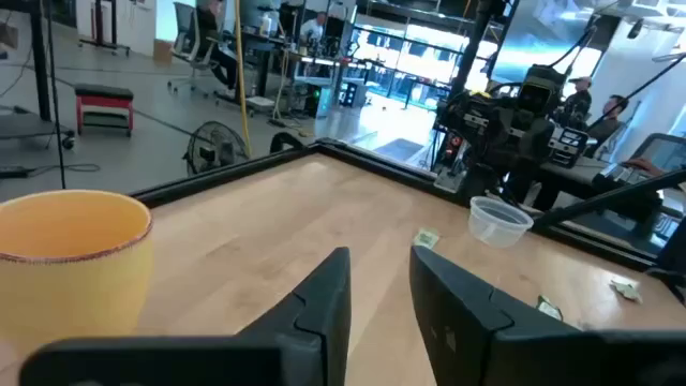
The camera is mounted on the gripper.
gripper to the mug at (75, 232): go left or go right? left
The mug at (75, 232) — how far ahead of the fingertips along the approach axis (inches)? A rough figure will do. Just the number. 5
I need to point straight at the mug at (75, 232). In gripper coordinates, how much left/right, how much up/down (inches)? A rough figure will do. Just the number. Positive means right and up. -8, -2
